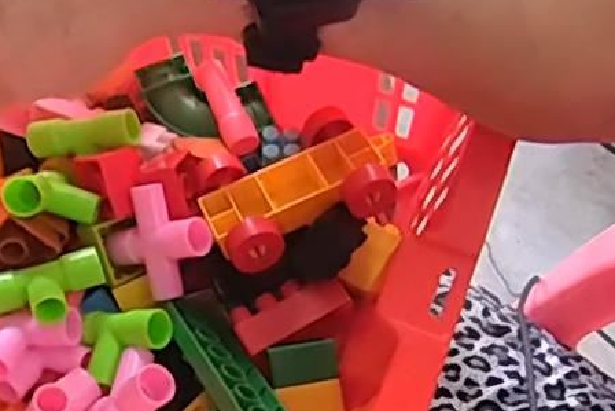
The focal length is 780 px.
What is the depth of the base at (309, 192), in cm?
41.4
